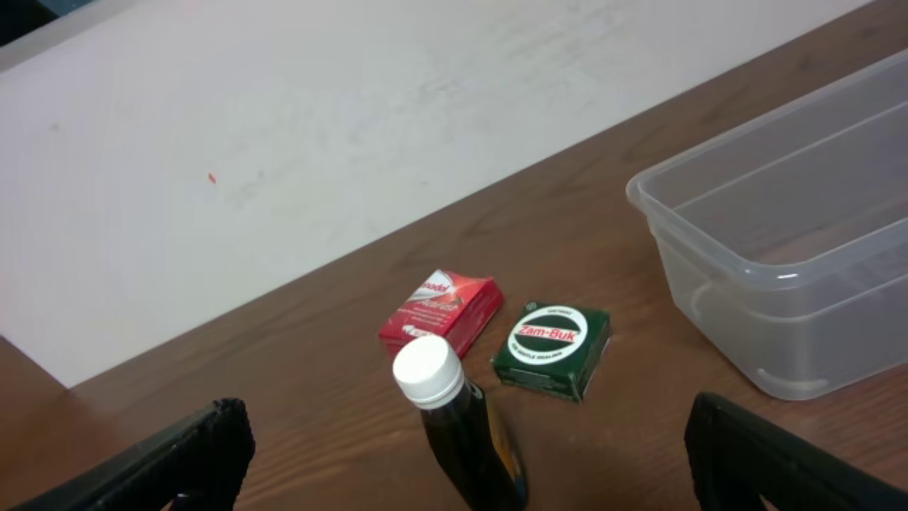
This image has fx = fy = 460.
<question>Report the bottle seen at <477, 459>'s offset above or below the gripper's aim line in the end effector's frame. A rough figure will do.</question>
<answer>12 centimeters down.</answer>
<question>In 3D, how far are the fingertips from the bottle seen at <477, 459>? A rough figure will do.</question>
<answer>15 centimeters.</answer>
